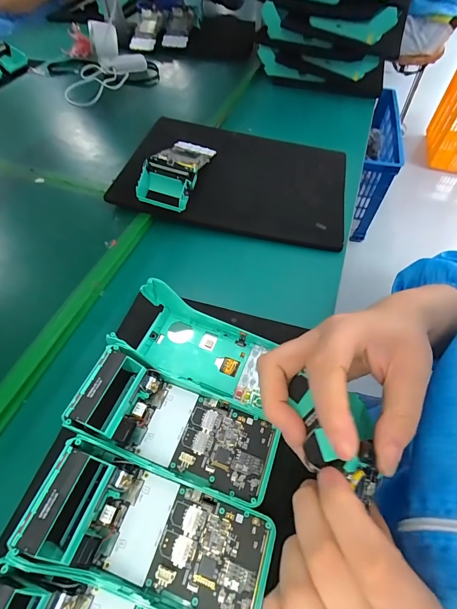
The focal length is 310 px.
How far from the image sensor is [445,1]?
4.549 feet

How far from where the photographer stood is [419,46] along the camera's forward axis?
1.50m

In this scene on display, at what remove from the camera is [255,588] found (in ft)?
0.73

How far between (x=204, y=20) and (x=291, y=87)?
0.37m

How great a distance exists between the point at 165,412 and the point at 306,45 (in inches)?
31.42

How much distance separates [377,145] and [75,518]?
1751mm

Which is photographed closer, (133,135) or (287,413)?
(287,413)

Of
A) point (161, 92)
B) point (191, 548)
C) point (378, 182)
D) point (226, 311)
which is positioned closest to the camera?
point (191, 548)

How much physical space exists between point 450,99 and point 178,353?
2.21 m

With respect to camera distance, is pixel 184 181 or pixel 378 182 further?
pixel 378 182

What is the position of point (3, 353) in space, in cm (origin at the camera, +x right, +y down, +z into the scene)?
(-81.6, 17.9, 112.8)

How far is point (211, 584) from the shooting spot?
0.22 metres

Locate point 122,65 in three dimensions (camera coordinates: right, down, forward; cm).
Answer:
(-24.8, -56.1, 73.0)

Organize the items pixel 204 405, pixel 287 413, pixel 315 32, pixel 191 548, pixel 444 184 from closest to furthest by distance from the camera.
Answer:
pixel 287 413 → pixel 191 548 → pixel 204 405 → pixel 315 32 → pixel 444 184

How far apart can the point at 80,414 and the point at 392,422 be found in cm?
21.5

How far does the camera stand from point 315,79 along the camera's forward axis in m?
0.72

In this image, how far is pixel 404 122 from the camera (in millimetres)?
1889

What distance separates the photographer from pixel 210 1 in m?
0.99

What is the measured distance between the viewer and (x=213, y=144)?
1.746 ft

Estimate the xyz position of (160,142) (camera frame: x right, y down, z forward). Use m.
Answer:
(-0.110, -0.263, 0.502)

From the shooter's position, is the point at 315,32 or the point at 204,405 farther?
the point at 315,32

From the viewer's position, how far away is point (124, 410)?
258 millimetres

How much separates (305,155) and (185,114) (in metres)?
0.40
